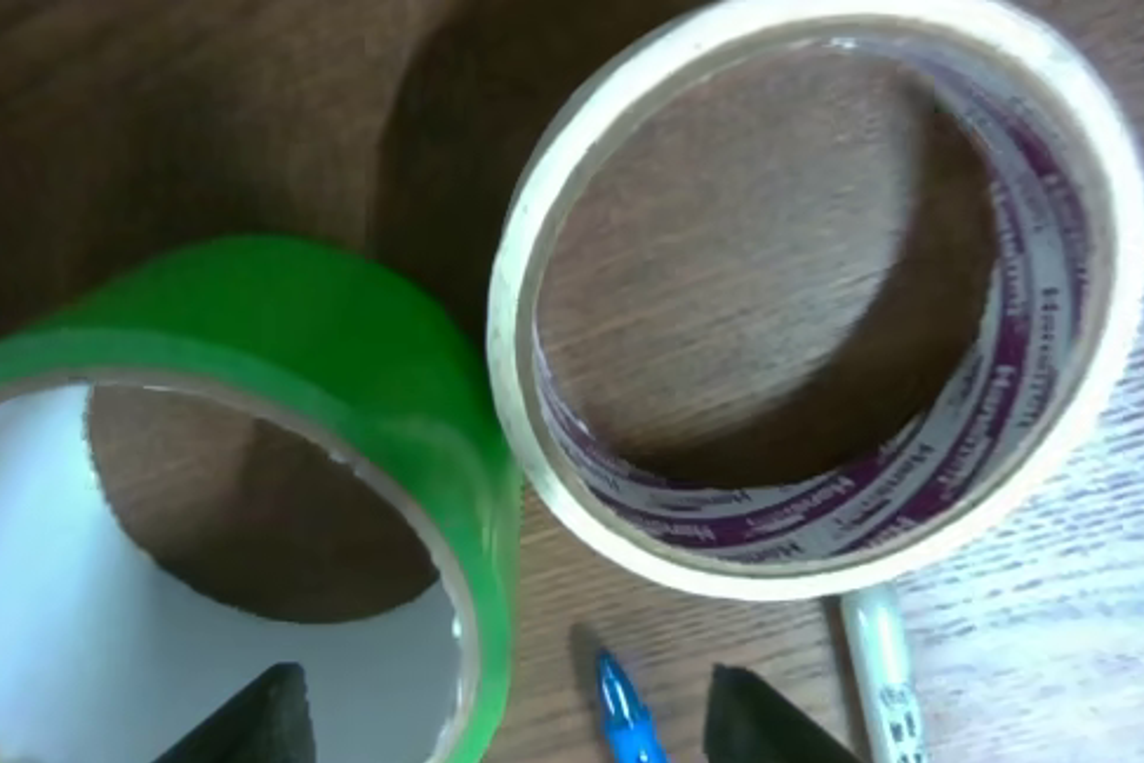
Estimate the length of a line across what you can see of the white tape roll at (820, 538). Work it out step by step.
True size: about 8.9 cm
Edge pixels: (490, 300), (1140, 300)
Size in the image = 1140 - 490 = 650 px
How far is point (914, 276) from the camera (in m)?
0.128
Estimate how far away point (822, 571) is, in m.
0.126
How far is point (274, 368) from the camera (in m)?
0.087
